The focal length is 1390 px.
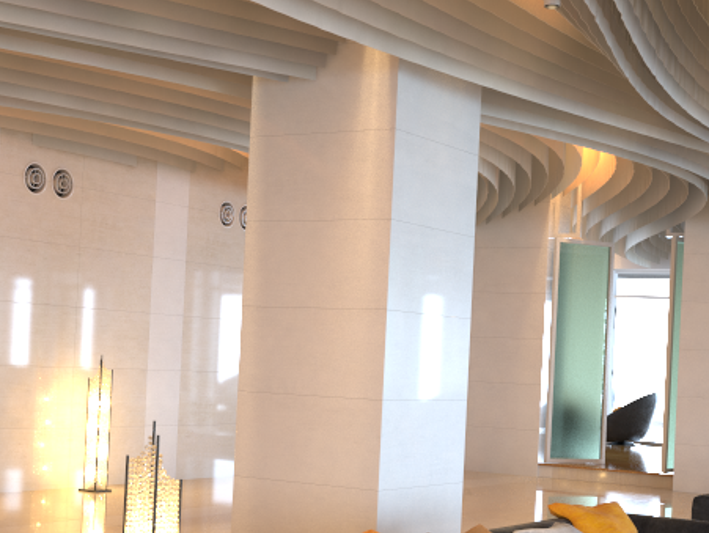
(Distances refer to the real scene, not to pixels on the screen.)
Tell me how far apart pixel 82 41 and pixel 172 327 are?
24.6 ft

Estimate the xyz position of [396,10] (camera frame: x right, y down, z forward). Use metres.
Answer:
(0.26, -1.57, 8.69)

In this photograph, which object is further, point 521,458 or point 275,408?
point 521,458

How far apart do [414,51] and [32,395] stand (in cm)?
692

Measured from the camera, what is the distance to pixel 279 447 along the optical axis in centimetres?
1000

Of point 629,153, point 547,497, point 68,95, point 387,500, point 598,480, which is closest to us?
point 387,500

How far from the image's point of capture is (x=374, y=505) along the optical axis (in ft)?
31.3

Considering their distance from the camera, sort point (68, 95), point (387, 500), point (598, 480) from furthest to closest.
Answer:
point (598, 480)
point (68, 95)
point (387, 500)

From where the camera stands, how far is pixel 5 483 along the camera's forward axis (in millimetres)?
14122

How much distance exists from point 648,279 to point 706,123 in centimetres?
1589

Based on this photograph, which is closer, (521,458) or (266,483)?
(266,483)

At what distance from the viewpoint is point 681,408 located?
1827 cm

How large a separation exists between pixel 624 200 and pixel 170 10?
10764mm

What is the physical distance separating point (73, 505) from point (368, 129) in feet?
18.0

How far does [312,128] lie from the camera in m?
10.1

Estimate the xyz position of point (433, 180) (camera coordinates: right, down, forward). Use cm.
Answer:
(57, -62, 1015)

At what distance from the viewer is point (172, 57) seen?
958 cm

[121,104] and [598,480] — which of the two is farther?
[598,480]

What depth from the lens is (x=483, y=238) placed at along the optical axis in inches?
802

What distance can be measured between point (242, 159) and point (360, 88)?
772 centimetres

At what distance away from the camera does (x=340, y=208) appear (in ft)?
32.4

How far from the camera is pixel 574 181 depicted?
19.1m

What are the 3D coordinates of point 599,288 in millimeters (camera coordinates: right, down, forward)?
(3529, 323, 20112)
